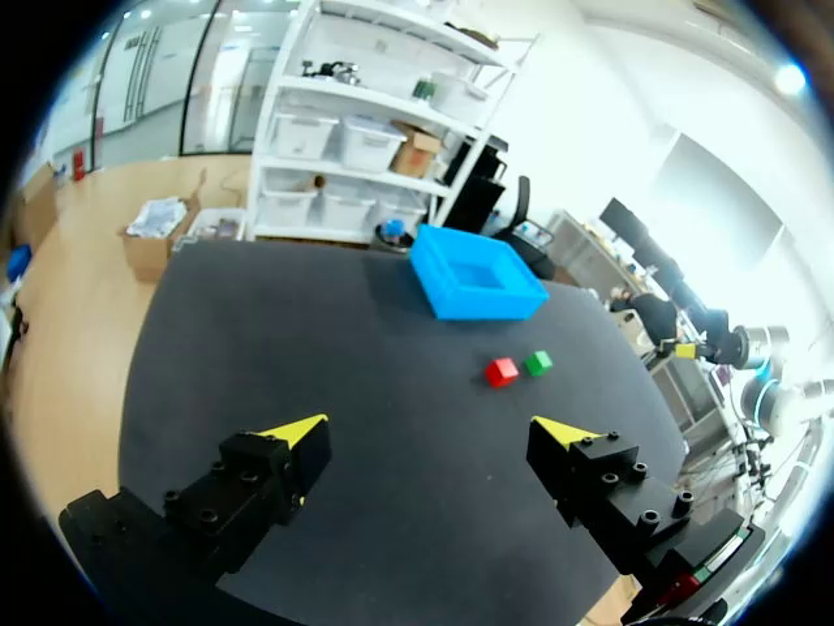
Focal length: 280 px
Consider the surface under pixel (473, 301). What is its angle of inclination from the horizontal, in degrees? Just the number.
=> 88
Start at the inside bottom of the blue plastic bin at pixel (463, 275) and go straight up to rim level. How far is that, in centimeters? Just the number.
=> 6.6
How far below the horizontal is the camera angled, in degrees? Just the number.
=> 41
